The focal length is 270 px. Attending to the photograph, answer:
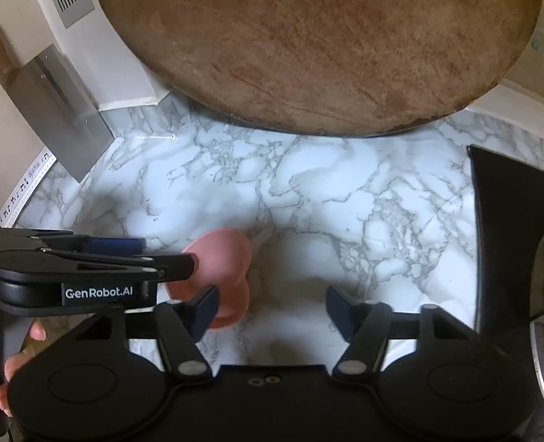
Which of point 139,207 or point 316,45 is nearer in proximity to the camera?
point 316,45

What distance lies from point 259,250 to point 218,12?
200mm

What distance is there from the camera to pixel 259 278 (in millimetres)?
198

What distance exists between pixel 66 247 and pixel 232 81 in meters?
0.20

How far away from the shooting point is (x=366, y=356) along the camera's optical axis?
0.06 m

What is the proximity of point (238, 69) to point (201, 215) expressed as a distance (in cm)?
13.9

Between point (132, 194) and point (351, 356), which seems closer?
point (351, 356)

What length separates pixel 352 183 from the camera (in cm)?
23.1

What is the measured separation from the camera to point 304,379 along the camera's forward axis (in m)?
0.05

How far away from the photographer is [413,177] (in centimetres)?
22.4

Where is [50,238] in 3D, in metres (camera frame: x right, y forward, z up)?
(-0.152, 0.140, -0.011)

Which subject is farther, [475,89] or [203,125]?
[203,125]

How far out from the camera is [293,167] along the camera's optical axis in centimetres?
25.4

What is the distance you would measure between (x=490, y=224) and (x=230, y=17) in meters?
0.28

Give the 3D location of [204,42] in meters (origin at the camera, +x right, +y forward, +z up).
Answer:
(-0.060, 0.197, 0.159)

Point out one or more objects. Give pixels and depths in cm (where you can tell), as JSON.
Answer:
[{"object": "stove", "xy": [516, 241]}, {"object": "cleaver", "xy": [61, 107], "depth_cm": 25.8}]

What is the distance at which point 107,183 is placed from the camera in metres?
0.30

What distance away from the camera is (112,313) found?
0.08 m
